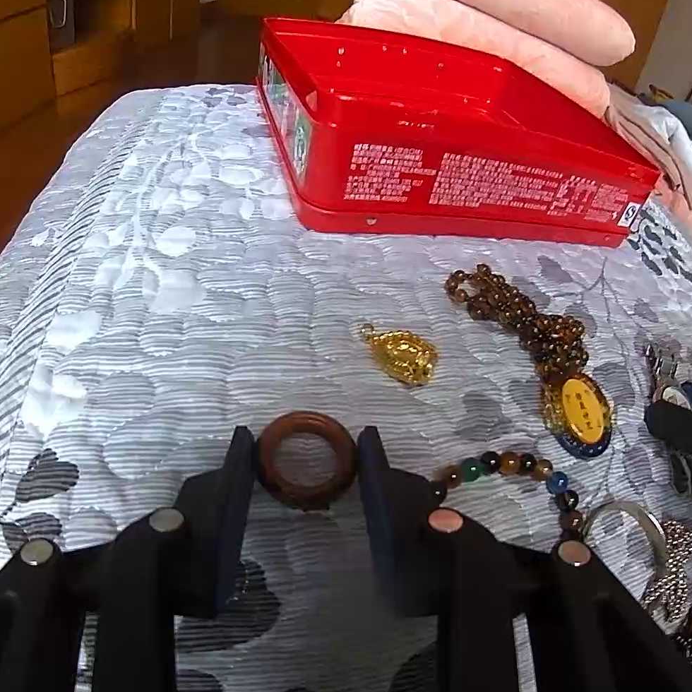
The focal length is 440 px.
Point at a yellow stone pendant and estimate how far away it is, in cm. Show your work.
Location: (403, 354)
Opposite edges: (361, 334), (433, 370)
Span in the image = sqrt((433 - 361)^2 + (370 - 334)^2) = 80 px
True span: about 3.1 cm
Depth = focal length * true span / span in the image = 440 * 3.1 / 80 = 17.1 cm
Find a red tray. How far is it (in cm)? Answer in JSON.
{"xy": [395, 131], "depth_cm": 16.6}
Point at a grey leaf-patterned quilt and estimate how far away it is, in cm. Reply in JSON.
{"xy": [160, 303], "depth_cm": 16.3}
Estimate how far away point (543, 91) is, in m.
0.303
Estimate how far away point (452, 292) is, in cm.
18.7
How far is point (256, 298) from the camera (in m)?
0.172
